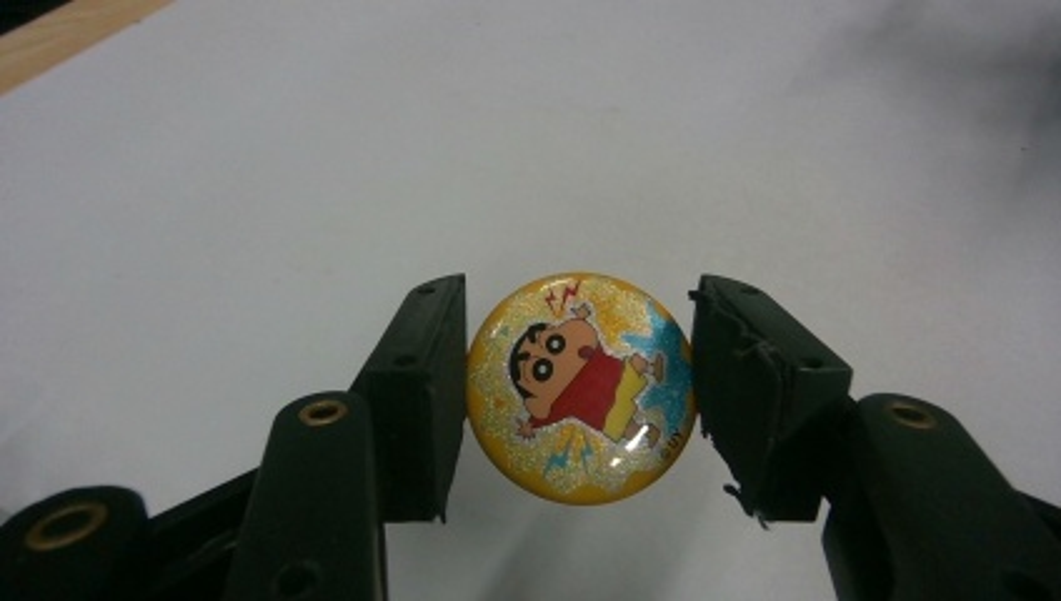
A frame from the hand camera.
- I'm wondering whether the round badge is less wide than 4.7cm. Write 1 for yes and 0 for no.
- 1
